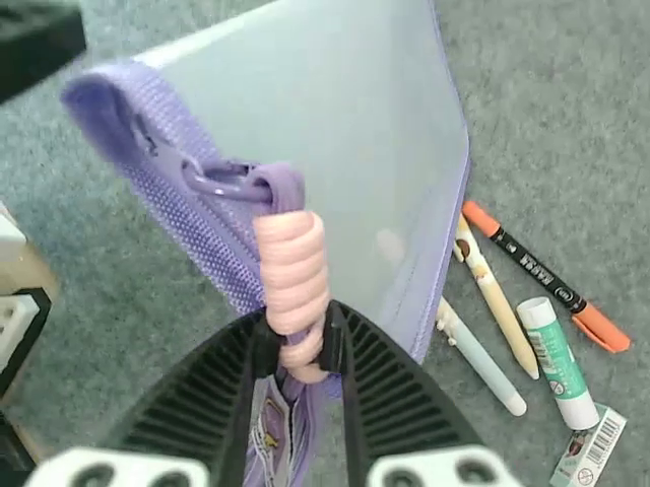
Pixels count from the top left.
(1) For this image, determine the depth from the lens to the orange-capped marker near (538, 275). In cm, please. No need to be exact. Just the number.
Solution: 29
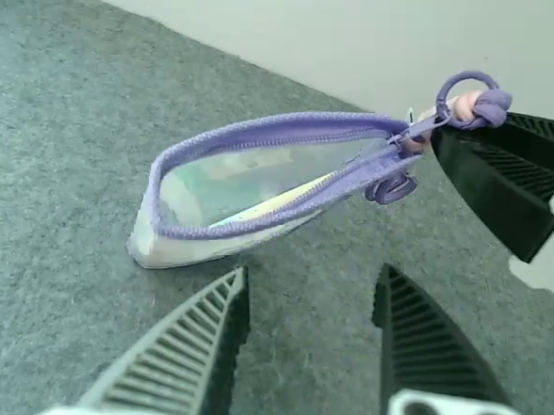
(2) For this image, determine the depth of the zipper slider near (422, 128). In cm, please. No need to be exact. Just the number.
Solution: 19
